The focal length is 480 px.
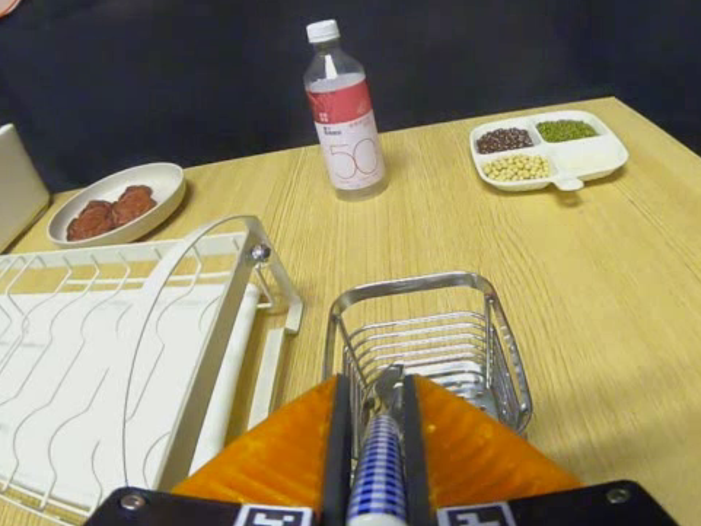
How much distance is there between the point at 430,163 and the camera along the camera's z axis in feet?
1.604

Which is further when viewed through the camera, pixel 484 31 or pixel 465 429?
pixel 484 31

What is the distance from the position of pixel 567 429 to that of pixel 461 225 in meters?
0.222

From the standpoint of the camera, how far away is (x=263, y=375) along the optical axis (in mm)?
295

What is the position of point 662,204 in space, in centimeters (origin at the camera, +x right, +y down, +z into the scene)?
(25.7, -4.5, 33.2)

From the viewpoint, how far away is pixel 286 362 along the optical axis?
316 mm

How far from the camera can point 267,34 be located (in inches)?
22.95

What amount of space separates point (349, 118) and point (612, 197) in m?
0.247

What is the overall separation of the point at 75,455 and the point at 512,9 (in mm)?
714

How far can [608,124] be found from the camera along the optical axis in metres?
0.464

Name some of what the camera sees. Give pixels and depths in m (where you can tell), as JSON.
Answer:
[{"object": "wire basket", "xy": [433, 341]}, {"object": "spoon", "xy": [381, 487]}, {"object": "dish rack", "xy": [51, 357], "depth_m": 0.347}]

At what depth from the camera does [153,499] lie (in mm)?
77

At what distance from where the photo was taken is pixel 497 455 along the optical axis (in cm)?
10.0

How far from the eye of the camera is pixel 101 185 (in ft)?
1.961

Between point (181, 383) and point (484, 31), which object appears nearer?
point (181, 383)

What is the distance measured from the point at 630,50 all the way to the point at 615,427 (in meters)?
0.600

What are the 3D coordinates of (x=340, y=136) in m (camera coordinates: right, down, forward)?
(-0.010, -0.131, 0.419)

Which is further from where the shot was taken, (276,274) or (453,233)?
(453,233)
